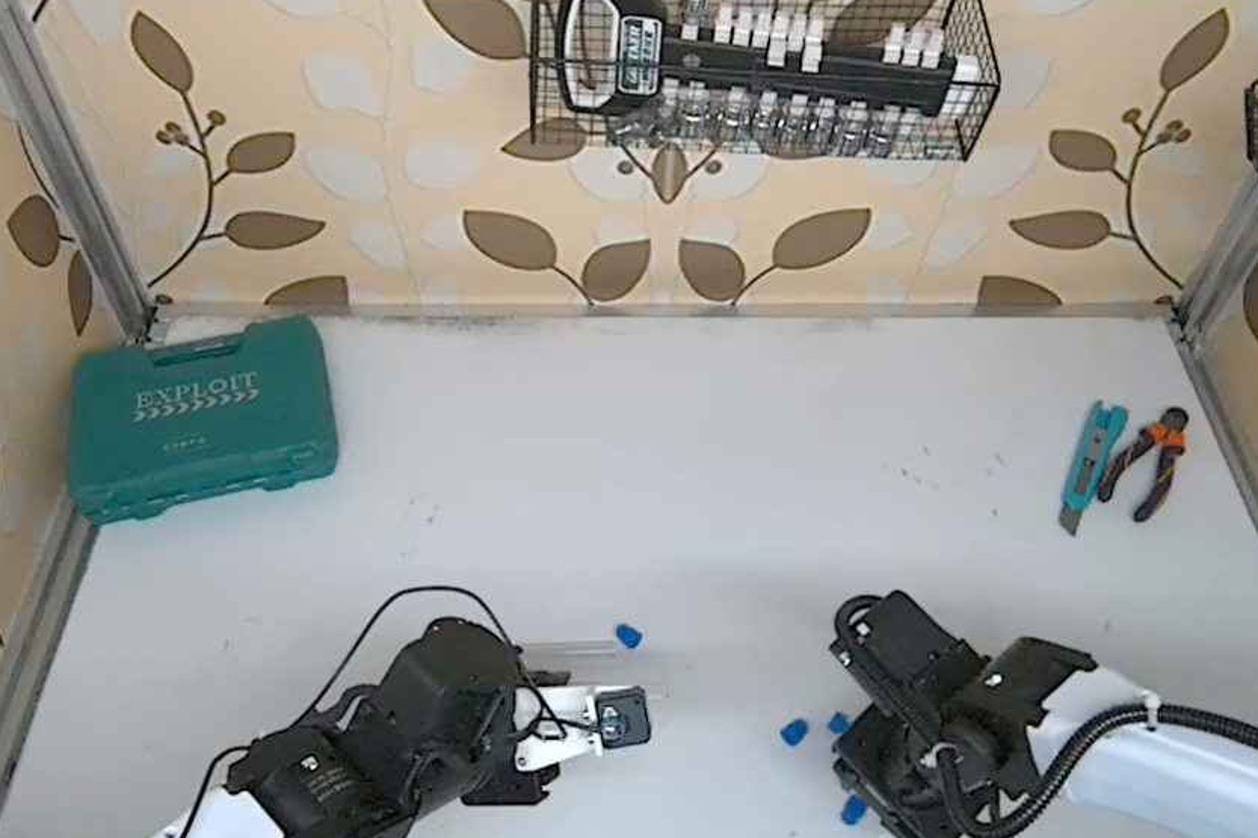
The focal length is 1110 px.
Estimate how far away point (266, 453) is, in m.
1.046
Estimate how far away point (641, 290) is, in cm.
124.5
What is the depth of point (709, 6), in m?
0.818
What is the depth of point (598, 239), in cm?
119.2
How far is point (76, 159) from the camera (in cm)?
109.8
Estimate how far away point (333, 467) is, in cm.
109.0
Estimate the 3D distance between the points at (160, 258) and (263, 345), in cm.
17.2
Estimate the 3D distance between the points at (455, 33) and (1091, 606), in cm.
77.2
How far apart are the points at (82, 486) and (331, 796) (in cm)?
57.7
